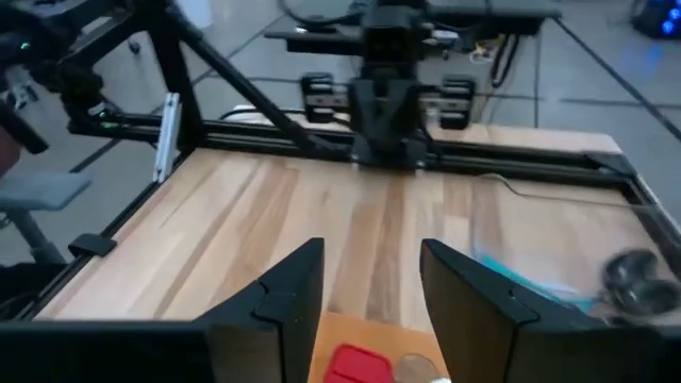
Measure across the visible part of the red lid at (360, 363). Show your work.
Actual size ≈ 4.6 cm
Opposite edges: (329, 363), (389, 363)
Size in pixels = 389 - 329 = 60 px
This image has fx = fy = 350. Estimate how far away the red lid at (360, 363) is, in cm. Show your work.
Depth = focal length * actual size / size in pixels = 350 * 4.6 / 60 = 26.8 cm
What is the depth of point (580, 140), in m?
0.648
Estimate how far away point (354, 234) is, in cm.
48.4
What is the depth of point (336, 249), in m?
0.463
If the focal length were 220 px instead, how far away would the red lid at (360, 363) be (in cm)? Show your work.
Depth = focal length * actual size / size in pixels = 220 * 4.6 / 60 = 16.9 cm
